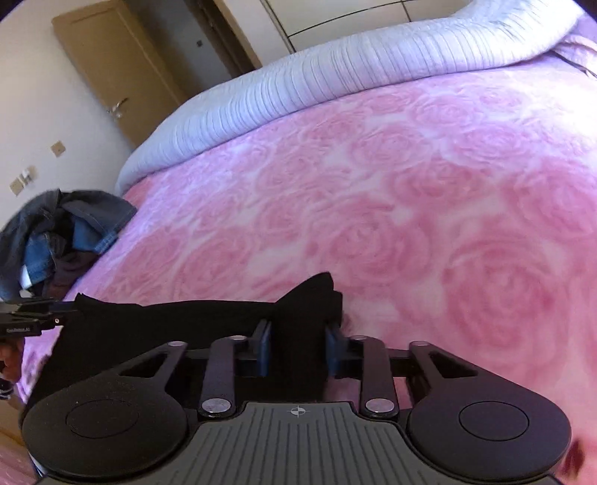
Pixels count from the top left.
Find the distance between the brown door at (123, 63) and the camera.

145.6 centimetres

